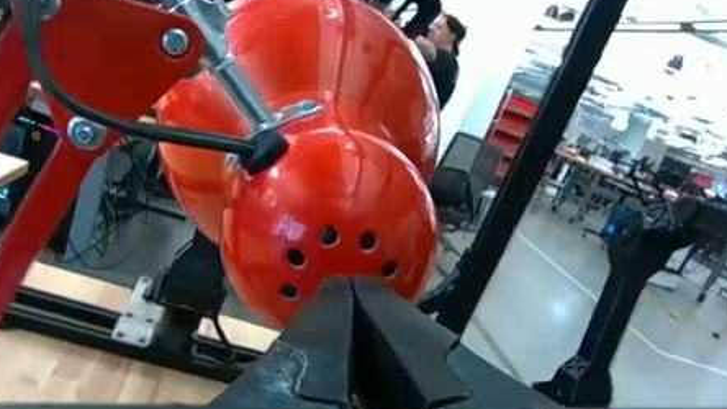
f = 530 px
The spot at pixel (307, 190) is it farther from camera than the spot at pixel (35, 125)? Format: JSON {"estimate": false}
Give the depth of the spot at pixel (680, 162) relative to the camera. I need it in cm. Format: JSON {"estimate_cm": 478.8}
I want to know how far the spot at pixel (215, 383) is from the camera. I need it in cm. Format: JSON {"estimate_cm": 73.6}
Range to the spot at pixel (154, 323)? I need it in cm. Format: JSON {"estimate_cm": 76.2}
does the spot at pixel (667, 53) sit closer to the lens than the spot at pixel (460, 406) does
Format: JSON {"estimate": false}
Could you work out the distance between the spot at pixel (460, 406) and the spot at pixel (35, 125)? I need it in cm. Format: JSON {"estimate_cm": 266.2}
